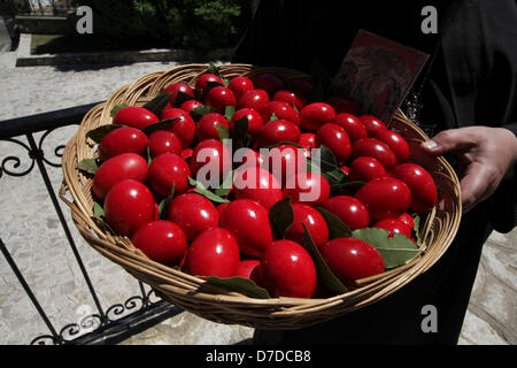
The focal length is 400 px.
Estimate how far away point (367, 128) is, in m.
0.53
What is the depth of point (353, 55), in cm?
53.0
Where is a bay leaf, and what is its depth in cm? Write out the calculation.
Location: (322, 265)
Edges: (302, 222), (339, 293)
Size in pixels = sqrt((339 - 302)^2 + (293 - 222)^2) = 80 px
Real size: about 7.4 cm
Distance from the camera = focal length * real size / size in pixels = 400 * 7.4 / 80 = 37.0 cm
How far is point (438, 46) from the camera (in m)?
0.49
